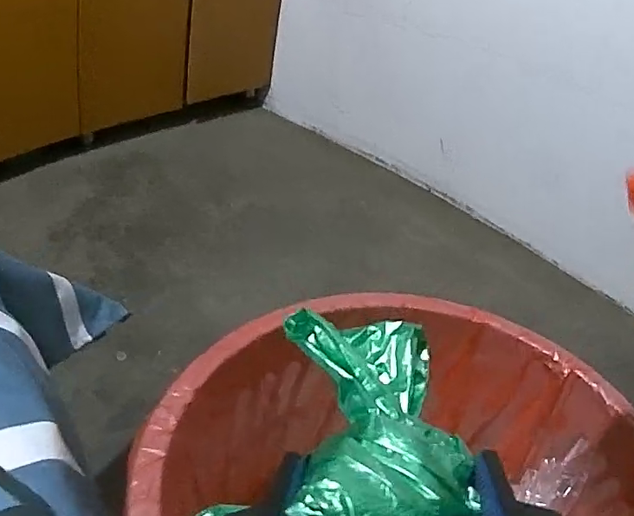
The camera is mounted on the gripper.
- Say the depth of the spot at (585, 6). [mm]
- About 1051 mm
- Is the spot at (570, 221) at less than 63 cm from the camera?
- No
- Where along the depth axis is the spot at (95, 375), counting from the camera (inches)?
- About 35.3 in
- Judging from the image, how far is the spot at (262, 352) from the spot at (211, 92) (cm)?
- About 171.3 cm
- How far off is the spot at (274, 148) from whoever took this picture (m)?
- About 1.745 m
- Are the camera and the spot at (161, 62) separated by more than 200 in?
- No
